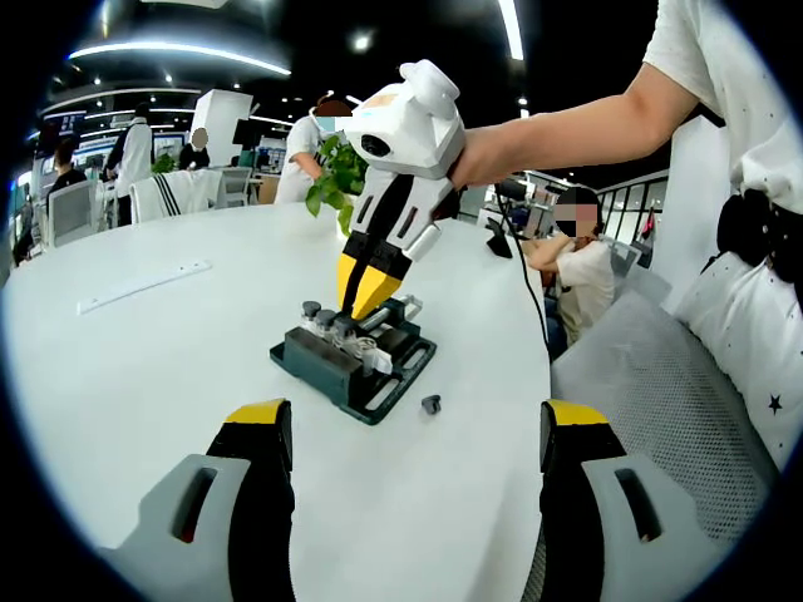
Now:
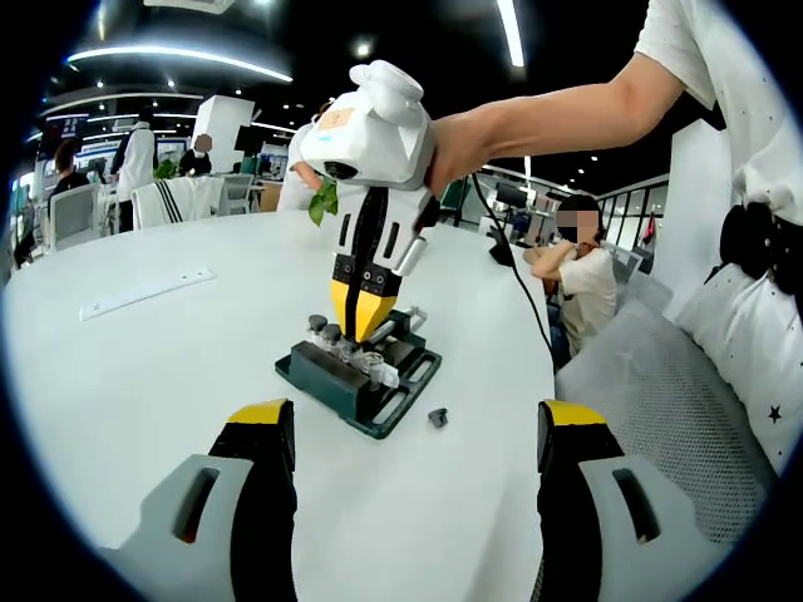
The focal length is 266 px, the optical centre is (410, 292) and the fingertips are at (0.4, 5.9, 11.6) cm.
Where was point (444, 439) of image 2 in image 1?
[438, 427]
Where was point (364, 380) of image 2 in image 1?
[356, 365]
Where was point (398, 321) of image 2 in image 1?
[393, 309]
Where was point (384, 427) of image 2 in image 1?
[377, 413]
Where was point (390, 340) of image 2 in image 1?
[385, 327]
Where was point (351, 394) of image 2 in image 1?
[344, 379]
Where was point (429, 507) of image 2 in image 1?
[423, 495]
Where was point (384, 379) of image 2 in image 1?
[377, 364]
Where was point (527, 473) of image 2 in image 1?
[528, 471]
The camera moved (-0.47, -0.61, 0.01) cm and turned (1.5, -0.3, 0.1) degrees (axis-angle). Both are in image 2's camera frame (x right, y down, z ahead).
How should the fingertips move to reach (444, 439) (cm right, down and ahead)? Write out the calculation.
In image 1: (438, 427)
Lens distortion: too large to triangulate
Estimated depth ≈ 21.4 cm
Right of the camera ≈ 3.0 cm
Down from the camera ≈ 13.3 cm
Offset = (right, down, depth) - fingertips = (3.0, 13.3, 21.4) - (0.4, 5.9, 11.6) = (2.6, 7.4, 9.8) cm
Between the fingers? no
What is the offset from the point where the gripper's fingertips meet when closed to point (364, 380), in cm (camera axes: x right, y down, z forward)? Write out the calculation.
In image 1: (356, 365)
Lens distortion: small
Without the rotation = (356, 365) rotated by (-1.5, 0.3, -0.1) degrees = (357, 373)
Parallax in x = 357 - 364 = -7 px, too small to triangulate
Estimated depth ≈ 20.7 cm
Right of the camera ≈ -3.8 cm
Down from the camera ≈ 7.2 cm
Offset = (right, down, depth) - fingertips = (-3.8, 7.2, 20.7) - (0.4, 5.9, 11.6) = (-4.2, 1.3, 9.1) cm
Between the fingers? no
